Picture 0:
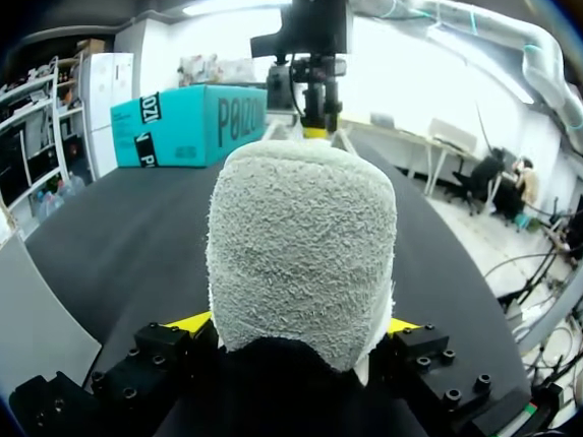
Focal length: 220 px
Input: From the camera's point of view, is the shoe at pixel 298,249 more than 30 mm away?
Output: Yes.
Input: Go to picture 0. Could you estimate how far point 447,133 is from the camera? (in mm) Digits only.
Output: 2606
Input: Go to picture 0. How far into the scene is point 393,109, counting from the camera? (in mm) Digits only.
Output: 2600
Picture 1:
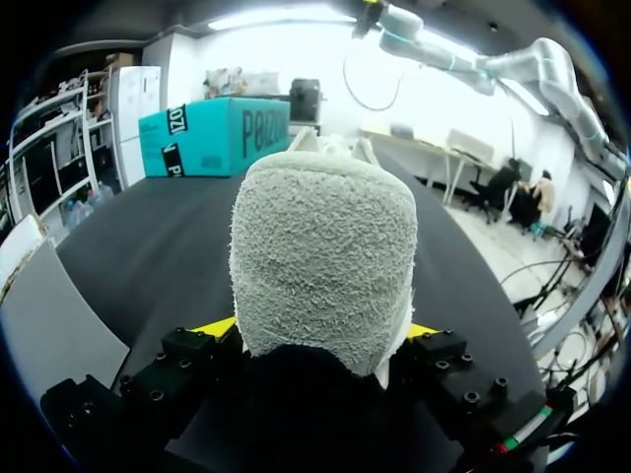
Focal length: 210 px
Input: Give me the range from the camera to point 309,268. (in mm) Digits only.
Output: 61
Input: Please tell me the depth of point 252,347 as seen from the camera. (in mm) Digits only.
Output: 71
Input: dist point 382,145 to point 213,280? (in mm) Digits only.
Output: 3176
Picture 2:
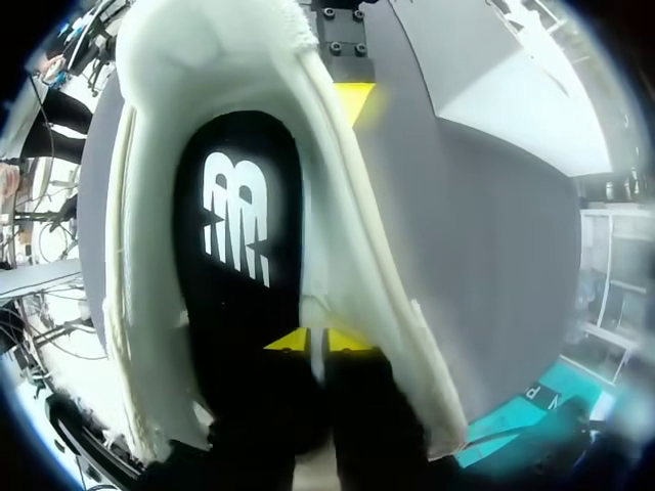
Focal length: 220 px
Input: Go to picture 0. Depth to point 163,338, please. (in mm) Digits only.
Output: 61
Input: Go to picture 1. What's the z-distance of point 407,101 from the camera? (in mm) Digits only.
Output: 2330
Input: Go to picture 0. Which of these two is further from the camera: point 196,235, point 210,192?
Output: point 210,192
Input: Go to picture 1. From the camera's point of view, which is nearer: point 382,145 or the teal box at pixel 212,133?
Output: teal box at pixel 212,133
